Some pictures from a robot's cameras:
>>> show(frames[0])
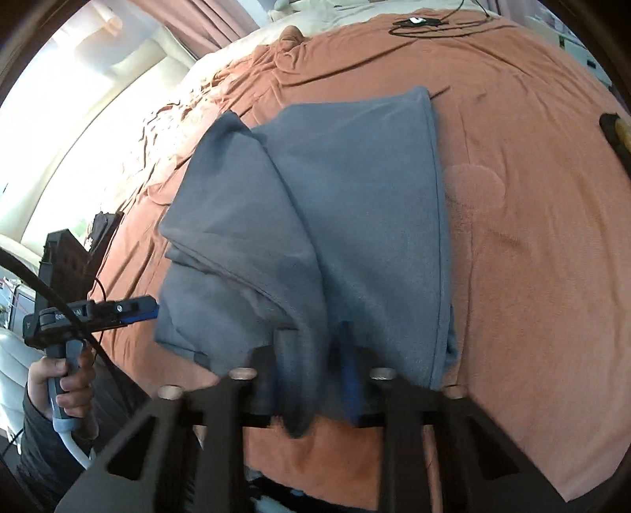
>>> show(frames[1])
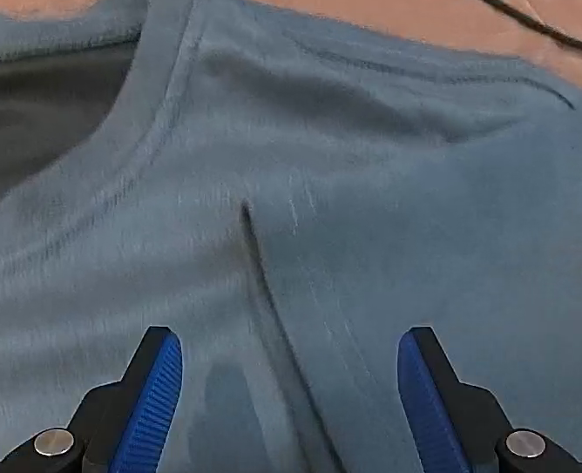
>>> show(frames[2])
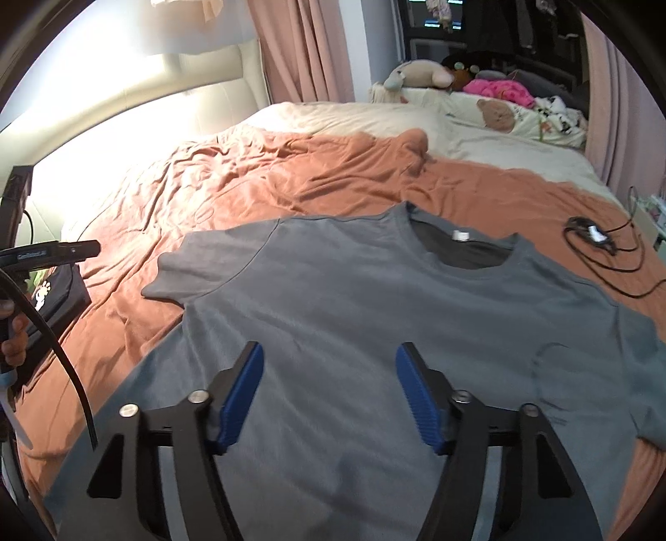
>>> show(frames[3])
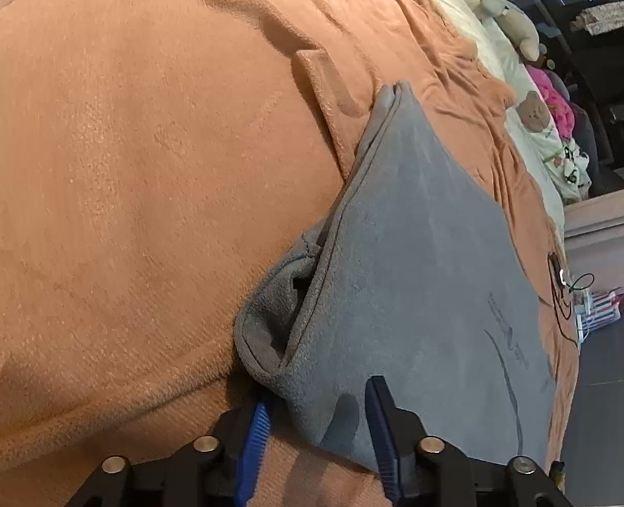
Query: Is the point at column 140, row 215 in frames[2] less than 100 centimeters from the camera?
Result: Yes
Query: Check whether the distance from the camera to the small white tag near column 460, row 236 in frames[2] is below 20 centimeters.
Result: No
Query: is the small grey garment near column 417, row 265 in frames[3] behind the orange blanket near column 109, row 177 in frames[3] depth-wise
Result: Yes
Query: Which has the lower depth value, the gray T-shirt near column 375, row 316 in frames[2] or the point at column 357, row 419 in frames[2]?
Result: The point at column 357, row 419 in frames[2]
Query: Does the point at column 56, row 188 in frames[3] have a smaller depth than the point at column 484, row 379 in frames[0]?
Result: Yes
